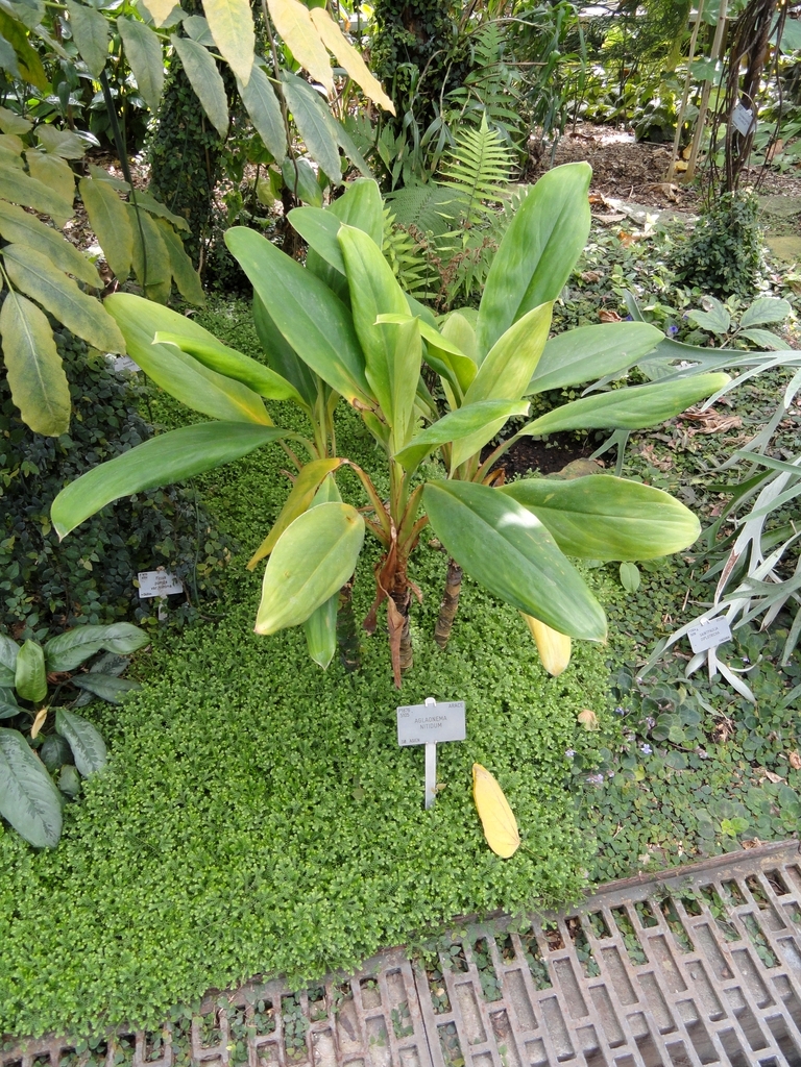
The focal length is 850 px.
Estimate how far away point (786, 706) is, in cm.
150.7
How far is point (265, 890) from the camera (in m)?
1.200
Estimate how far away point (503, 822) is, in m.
1.272
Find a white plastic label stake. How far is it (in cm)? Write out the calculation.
Location: (431, 734)
Endpoints: (427, 809), (433, 697)
Size in the image = sqrt((433 - 427)**2 + (809 - 697)**2) = 112 px
True size ~ 16.1 cm
Depth = focal length * true size / size in the image = 850 * 16.1 / 112 = 122.2 cm
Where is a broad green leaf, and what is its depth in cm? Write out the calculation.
Location: (158, 468)
Endpoints: (50, 510), (285, 431)
Size in the image = sqrt((285 - 50)**2 + (510 - 431)**2) = 248 px
True size ~ 29.6 cm
Depth = focal length * true size / size in the image = 850 * 29.6 / 248 = 101.5 cm
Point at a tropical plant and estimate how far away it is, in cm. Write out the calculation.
Location: (398, 410)
Endpoints: (137, 356), (693, 517)
Size in the image = sqrt((693 - 137)**2 + (517 - 356)**2) = 579 px
True size ~ 70.4 cm
Depth = focal length * true size / size in the image = 850 * 70.4 / 579 = 103.4 cm
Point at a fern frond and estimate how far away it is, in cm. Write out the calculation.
Location: (478, 172)
Endpoints: (476, 225), (484, 116)
Size in the image = sqrt((484 - 476)**2 + (225 - 116)**2) = 109 px
True size ~ 25.3 cm
Depth = focal length * true size / size in the image = 850 * 25.3 / 109 = 197.3 cm
